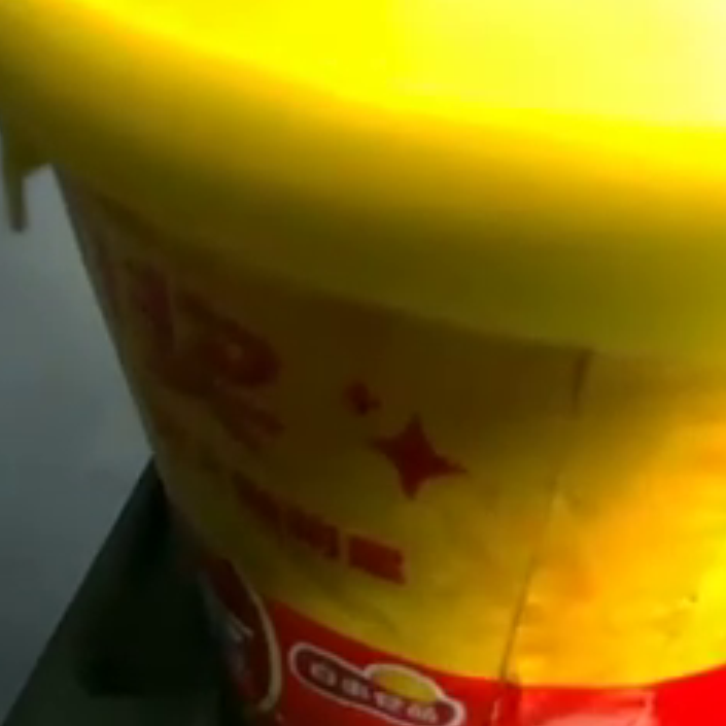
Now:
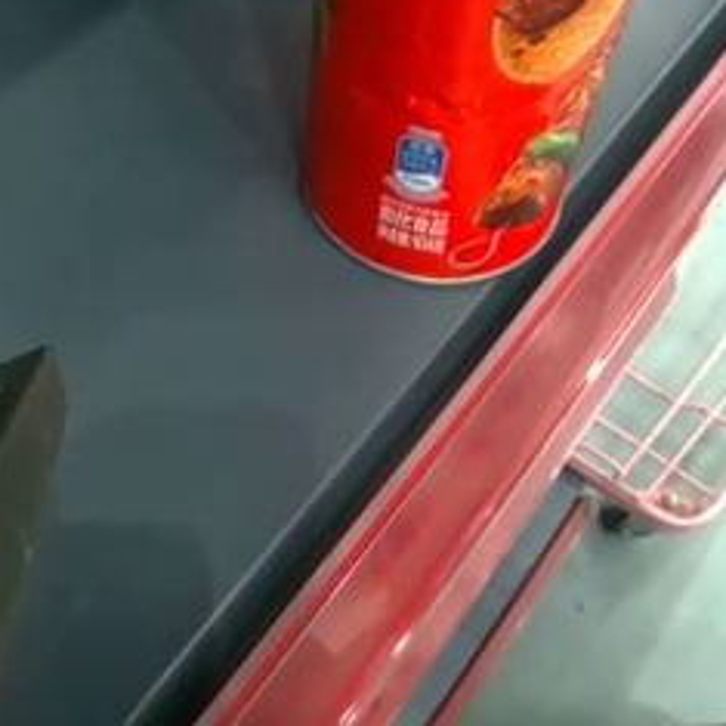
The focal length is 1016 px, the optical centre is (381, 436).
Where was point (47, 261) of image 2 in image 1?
out of view
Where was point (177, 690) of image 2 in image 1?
out of view
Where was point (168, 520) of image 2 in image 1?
out of view
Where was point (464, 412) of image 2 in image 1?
out of view
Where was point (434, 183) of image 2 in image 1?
out of view
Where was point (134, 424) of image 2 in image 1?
out of view
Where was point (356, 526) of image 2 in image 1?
out of view
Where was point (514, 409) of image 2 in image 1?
out of view
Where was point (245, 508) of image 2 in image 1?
out of view
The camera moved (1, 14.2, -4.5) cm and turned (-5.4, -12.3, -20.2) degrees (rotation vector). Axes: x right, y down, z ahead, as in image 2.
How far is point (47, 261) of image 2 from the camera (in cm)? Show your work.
Same point in image 1: out of view, so can't triangulate
Estimated depth ≈ 23.8 cm
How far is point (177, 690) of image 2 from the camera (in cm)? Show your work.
Same point in image 1: out of view, so can't triangulate
Estimated depth ≈ 19.3 cm
